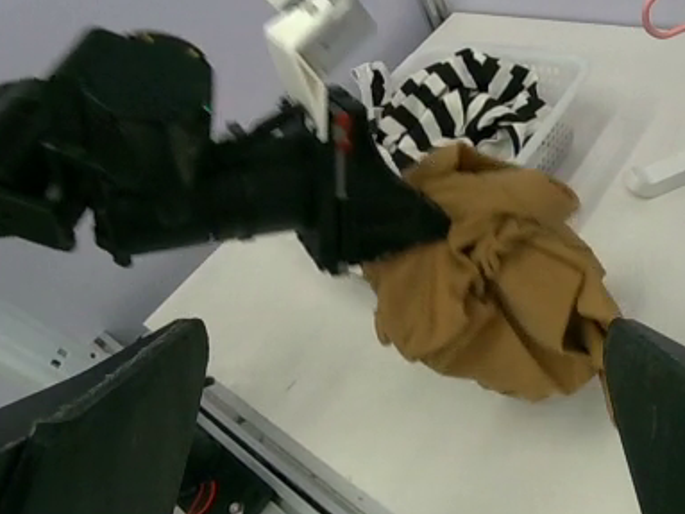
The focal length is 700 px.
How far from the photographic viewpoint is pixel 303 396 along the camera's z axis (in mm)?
756

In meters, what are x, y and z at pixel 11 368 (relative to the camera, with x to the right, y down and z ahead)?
(-0.264, 0.089, 0.591)

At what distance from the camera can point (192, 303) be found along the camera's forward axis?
3.095 ft

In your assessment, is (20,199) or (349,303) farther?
(349,303)

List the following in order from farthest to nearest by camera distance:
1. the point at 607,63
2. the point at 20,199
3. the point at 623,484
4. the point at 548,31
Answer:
the point at 548,31, the point at 607,63, the point at 623,484, the point at 20,199

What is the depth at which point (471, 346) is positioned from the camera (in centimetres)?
47.4

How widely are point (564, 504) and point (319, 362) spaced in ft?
1.020

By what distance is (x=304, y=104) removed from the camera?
380mm

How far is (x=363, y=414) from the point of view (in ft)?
2.309

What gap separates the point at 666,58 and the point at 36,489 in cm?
93.2

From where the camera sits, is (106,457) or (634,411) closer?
(106,457)

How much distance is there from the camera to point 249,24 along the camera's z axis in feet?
3.203

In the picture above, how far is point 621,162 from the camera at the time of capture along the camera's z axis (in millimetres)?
770

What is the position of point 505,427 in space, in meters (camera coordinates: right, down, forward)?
(0.147, 0.153, 0.624)

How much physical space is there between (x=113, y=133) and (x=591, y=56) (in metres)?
0.774

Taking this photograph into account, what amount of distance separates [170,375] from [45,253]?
839 millimetres

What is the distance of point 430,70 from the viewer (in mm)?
811

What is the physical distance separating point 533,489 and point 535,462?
0.023 meters

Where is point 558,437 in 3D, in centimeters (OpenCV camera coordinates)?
(18.7, 15.6, 59.4)

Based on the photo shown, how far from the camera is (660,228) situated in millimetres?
686

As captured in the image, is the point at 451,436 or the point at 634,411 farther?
the point at 451,436

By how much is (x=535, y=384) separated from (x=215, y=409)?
42.2 cm

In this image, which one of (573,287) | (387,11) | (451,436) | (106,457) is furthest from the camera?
(387,11)
